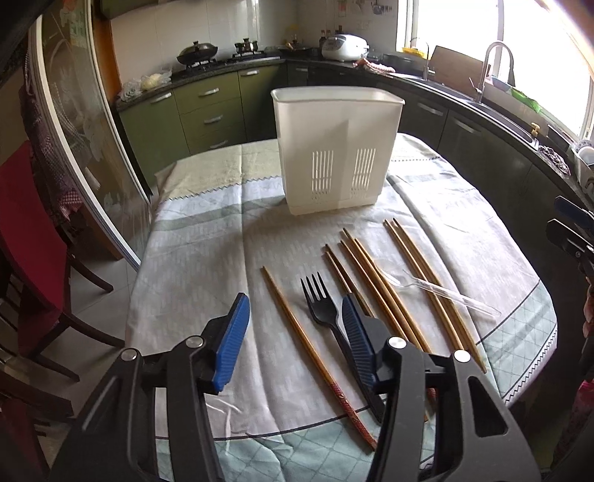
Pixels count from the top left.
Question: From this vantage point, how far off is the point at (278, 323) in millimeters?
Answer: 214 millimetres.

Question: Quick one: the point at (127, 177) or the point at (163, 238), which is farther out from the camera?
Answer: The point at (127, 177).

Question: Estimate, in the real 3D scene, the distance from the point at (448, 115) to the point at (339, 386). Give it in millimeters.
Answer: 996 millimetres.

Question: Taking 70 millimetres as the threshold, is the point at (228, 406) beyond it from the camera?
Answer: Yes.

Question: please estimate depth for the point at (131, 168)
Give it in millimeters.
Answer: 1149 millimetres.

